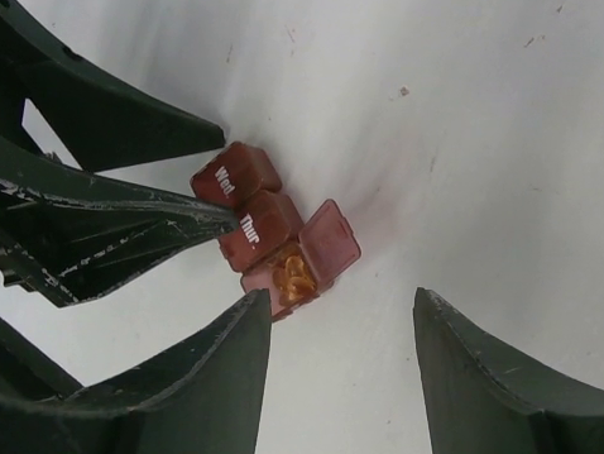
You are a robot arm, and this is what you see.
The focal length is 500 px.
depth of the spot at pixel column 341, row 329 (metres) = 0.24
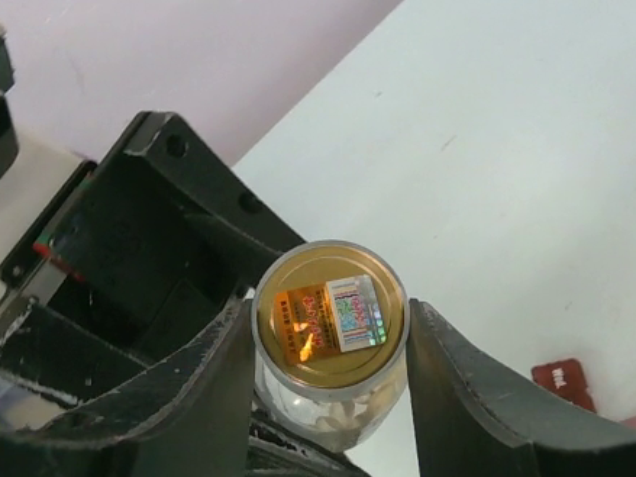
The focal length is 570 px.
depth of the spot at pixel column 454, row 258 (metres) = 0.57
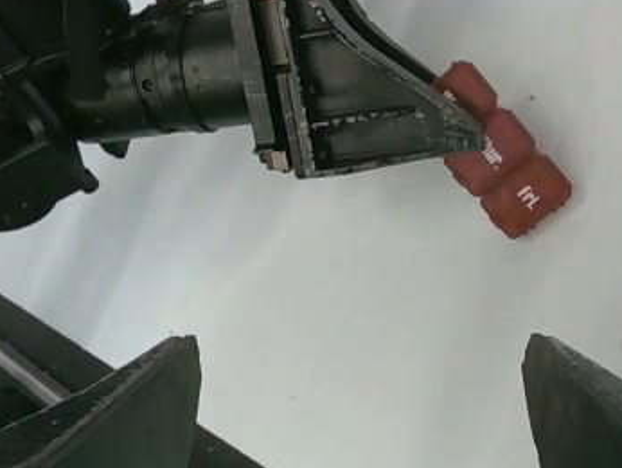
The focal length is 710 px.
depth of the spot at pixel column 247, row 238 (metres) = 0.47
